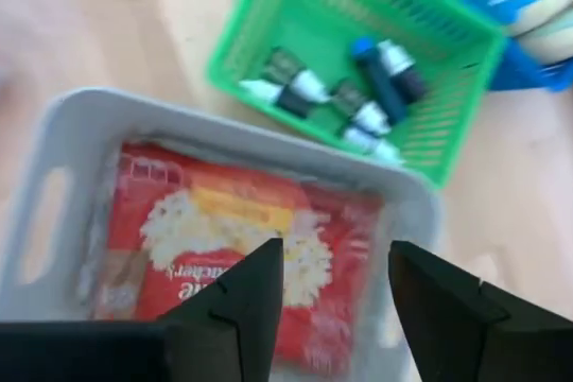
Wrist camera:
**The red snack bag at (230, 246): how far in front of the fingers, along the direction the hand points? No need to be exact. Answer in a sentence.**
The forward distance from the fingertips along the approach axis to the red snack bag at (230, 246) is 4 inches.

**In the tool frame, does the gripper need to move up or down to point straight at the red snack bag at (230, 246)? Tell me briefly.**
You'd move down.

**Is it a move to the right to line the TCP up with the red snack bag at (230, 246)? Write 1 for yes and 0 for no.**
0

